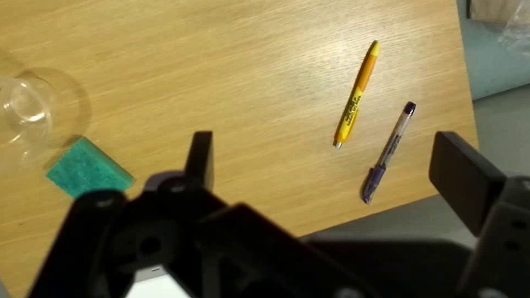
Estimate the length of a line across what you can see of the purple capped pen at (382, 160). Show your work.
Physical size: about 14.2 cm
Edge pixels: (362, 200), (412, 102)
Size in pixels = sqrt((412 - 362)^2 + (200 - 102)^2) = 110 px
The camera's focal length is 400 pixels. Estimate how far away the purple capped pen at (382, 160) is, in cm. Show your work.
Depth = focal length * physical size / size in pixels = 400 * 14.2 / 110 = 51.6 cm
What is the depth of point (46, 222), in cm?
51.1
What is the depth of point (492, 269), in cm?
7.5
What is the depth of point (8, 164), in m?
0.476
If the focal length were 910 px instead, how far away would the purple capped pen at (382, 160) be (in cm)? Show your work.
Depth = focal length * physical size / size in pixels = 910 * 14.2 / 110 = 117.5 cm
